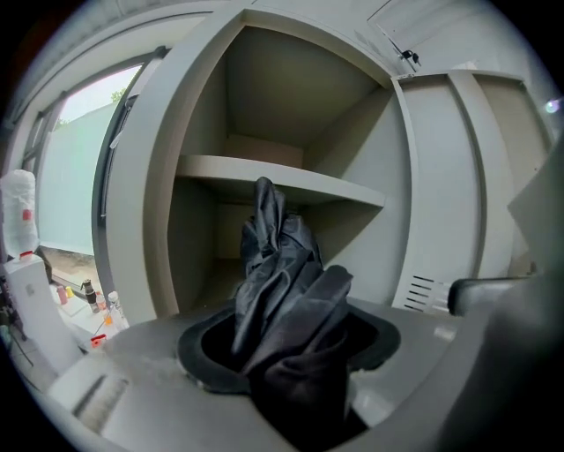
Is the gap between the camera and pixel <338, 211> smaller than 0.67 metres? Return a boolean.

True

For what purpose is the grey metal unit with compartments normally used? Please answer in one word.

Storage

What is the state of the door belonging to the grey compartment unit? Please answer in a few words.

It is wide open.

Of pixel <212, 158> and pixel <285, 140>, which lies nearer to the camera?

Pixel <212, 158>

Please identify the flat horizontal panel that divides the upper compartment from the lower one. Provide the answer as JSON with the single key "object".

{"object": "shelf"}

